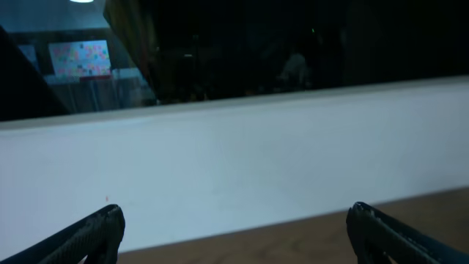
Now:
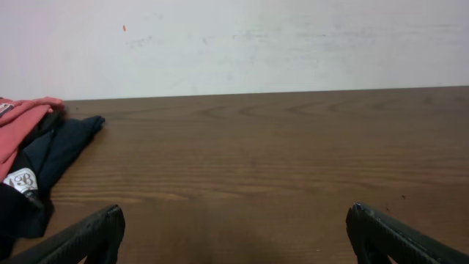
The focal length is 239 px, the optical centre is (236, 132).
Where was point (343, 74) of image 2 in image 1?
[300, 206]
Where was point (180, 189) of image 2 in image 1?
out of view
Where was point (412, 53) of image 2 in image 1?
[352, 183]
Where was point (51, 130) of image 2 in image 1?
out of view
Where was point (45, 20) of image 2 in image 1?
[33, 201]
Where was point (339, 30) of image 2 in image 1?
[291, 176]
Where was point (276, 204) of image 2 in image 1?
out of view
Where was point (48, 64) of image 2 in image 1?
[29, 236]
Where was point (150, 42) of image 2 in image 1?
[130, 206]
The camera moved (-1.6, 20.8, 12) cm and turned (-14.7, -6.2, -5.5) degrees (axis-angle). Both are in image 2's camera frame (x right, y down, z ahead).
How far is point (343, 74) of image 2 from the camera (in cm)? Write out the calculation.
Same point in image 1: (300, 206)
Lens distortion: small
Corrected for the turn = (300, 206) rotated by (14.7, 6.2, 5.5) degrees = (320, 151)
Parallax in y = 151 - 74 = 77 px
Pixels from centre = 151 - 132 = 19 px
Depth = (focal length * move down - pixels from centre * move ahead) / parallax = (239 * 20.8 - 19 * 12) / 77 = (4971.2 - 228) / 77 = 4743.2 / 77 = 61.6 cm
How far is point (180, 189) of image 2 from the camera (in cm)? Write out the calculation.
Same point in image 1: out of view, so can't triangulate
Estimated depth ~ 33.6 cm
